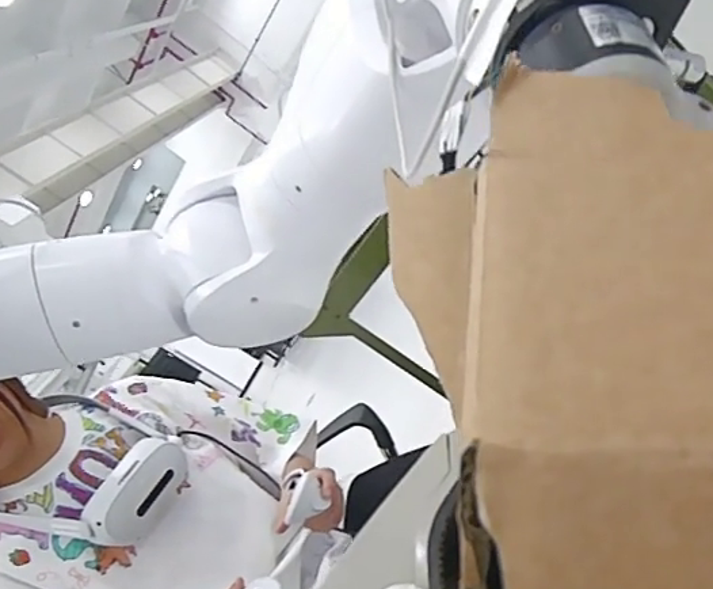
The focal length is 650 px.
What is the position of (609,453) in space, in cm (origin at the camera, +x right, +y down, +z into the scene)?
(2.6, 1.6, 6.2)

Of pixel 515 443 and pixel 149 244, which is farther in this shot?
pixel 149 244

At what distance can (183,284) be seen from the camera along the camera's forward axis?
19.60 inches

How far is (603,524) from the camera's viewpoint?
58 millimetres

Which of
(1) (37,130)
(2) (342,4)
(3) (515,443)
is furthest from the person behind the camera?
(1) (37,130)

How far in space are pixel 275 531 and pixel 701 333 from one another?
898 mm

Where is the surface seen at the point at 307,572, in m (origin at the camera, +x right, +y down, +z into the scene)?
(-0.074, 0.370, 0.863)

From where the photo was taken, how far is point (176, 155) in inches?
253.22

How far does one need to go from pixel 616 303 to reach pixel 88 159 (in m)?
6.388

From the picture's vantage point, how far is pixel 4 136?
19.509 feet

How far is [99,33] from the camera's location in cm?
629.4

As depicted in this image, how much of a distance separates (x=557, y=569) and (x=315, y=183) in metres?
0.356

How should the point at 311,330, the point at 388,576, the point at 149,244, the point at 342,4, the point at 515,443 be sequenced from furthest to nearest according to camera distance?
the point at 311,330 > the point at 149,244 > the point at 342,4 > the point at 388,576 > the point at 515,443

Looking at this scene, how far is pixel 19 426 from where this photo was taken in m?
0.864

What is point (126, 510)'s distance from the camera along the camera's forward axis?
33.03 inches

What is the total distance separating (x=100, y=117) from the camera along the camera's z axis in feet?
20.691

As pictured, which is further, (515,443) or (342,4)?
(342,4)

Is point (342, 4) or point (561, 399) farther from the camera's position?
point (342, 4)

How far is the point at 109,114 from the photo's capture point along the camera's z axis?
6337 mm

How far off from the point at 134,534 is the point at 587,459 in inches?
34.90

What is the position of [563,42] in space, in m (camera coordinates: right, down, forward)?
(0.068, -0.084, 0.221)

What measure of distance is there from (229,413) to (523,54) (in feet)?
2.763

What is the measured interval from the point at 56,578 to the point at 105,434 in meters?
0.188
